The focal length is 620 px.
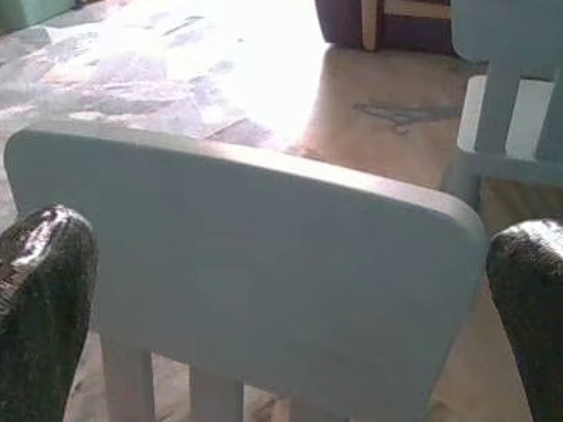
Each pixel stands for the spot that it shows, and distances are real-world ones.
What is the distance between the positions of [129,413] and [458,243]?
35.6 centimetres

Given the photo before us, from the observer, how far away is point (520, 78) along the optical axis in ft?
2.97

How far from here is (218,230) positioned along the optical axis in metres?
0.43

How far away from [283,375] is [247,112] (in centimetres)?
129.0

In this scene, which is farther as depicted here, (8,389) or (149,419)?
(149,419)

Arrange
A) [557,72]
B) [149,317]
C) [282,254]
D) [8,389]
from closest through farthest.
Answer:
[8,389]
[282,254]
[149,317]
[557,72]

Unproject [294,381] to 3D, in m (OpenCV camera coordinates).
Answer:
(0.009, 0.128, 0.469)

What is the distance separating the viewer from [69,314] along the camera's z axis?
88mm

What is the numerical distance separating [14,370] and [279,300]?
14.75 inches

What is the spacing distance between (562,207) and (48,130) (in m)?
1.14

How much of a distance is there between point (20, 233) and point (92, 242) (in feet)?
0.05

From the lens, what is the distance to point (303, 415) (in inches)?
19.16

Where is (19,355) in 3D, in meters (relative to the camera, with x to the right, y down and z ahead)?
(-0.030, 0.017, 0.070)

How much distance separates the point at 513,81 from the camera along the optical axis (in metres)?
0.91

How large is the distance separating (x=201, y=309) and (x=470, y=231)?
0.21 meters

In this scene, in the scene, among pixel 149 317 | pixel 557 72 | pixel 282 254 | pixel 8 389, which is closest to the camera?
pixel 8 389

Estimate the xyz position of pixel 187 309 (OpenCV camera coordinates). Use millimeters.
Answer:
(-73, 76, 478)

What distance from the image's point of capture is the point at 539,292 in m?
0.09

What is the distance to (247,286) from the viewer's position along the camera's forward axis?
0.45 m

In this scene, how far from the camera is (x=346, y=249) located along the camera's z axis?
1.323ft

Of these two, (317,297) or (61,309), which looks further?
(317,297)

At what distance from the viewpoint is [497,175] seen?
101.9 cm
